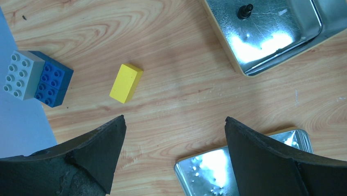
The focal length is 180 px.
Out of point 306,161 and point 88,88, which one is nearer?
point 306,161

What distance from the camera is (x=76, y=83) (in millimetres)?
278

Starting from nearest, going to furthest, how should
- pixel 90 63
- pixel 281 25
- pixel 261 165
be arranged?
pixel 261 165, pixel 281 25, pixel 90 63

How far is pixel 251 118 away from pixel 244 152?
0.518ft

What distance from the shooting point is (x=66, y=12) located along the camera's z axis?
25.5cm

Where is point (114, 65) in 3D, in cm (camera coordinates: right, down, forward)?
(-9.3, -5.0, 26.3)

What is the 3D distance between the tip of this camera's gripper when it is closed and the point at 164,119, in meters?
0.12

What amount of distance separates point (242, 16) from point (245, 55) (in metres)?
0.05

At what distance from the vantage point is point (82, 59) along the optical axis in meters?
0.27

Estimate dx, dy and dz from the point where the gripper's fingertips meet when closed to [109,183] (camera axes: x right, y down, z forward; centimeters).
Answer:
(-4.2, 3.7, -3.6)

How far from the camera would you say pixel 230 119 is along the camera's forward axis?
0.14 metres

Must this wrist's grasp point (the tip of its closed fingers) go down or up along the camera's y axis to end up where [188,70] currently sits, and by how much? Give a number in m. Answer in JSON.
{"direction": "up", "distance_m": 0.058}

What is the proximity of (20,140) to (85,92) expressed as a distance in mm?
146

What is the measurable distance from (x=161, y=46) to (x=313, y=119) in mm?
233

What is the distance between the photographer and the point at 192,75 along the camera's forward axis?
0.25m

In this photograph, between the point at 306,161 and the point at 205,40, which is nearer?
the point at 306,161

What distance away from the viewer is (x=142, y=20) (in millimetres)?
243

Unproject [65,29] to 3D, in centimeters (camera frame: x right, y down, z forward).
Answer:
(-16.5, -10.5, 26.1)

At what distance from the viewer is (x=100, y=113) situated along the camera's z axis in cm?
28.4

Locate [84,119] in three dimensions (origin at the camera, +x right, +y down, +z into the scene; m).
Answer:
(-0.153, 0.033, 0.290)

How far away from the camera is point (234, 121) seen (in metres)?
0.13

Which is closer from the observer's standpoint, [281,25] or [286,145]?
[286,145]

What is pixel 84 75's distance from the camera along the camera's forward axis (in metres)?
0.27

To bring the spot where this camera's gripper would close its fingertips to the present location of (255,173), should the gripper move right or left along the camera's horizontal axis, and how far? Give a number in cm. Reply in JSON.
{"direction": "right", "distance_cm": 4.3}

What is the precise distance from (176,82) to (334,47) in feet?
0.67

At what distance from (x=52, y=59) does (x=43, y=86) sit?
43 mm

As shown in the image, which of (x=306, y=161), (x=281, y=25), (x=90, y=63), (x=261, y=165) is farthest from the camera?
(x=90, y=63)
